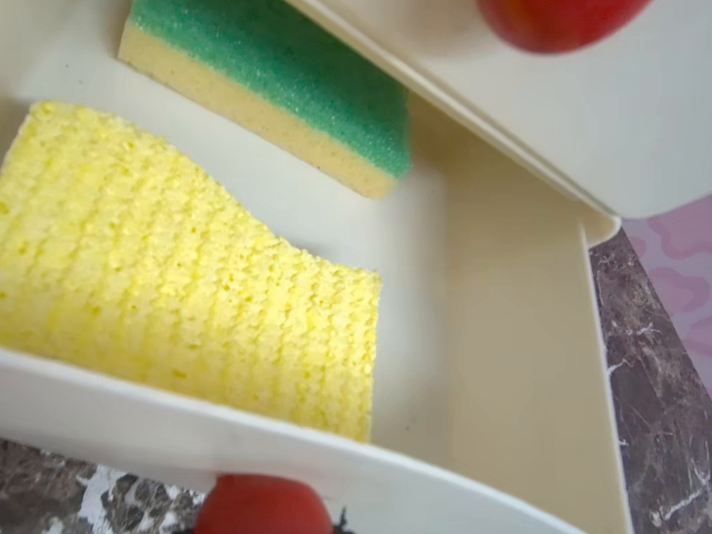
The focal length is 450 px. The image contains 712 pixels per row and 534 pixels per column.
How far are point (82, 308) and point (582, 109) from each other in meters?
0.136

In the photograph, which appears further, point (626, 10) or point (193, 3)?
point (193, 3)

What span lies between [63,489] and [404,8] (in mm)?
189

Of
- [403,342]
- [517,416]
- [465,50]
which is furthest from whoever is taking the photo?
[403,342]

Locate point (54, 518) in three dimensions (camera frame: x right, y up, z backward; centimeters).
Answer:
(-11.5, -9.0, -14.6)

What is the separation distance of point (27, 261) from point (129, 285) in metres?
0.024

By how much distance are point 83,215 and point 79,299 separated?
2.2cm

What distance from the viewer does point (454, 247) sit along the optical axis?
0.222m

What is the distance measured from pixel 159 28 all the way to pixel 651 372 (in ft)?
1.756

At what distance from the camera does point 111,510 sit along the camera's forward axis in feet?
0.524

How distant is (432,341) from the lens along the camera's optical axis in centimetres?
19.8

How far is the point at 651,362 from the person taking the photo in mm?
519

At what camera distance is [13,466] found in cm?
14.4

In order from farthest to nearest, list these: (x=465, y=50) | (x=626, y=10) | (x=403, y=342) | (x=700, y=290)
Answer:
(x=700, y=290), (x=403, y=342), (x=465, y=50), (x=626, y=10)

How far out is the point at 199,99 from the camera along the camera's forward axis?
16.0 cm

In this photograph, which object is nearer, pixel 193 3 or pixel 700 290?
pixel 193 3

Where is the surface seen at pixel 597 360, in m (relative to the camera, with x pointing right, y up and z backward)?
(0.071, -0.027, -0.154)

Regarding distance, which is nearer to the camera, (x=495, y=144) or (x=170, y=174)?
(x=170, y=174)

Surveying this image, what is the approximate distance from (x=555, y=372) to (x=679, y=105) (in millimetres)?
77

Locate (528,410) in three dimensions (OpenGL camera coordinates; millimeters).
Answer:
(56, -46, -165)

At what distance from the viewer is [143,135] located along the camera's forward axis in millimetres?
124

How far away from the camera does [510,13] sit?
3.59 inches

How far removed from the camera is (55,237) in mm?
99
